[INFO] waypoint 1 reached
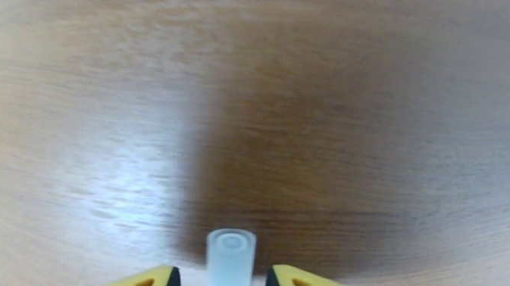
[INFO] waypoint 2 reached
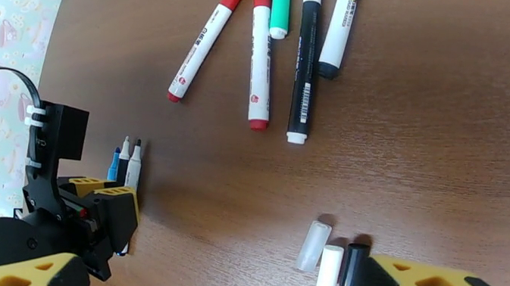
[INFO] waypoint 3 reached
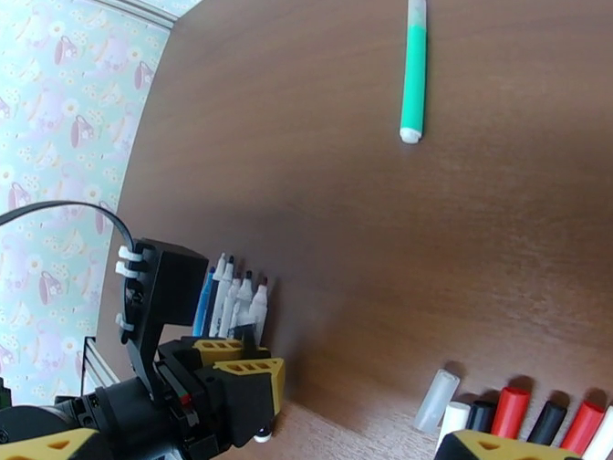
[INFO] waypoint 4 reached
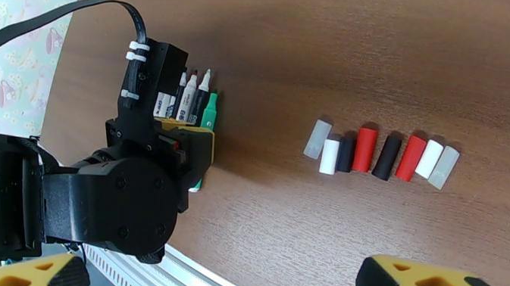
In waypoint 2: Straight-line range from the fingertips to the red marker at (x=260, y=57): 19.5 centimetres.
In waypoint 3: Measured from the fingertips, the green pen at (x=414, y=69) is 25.2 centimetres away.
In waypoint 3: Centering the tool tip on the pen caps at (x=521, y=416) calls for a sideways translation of 12.3 centimetres to the right.
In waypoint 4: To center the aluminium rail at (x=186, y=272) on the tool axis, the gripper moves 5.7 centimetres to the left and 25.7 centimetres down.
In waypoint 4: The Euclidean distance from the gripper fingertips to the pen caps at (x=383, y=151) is 21.2 centimetres.
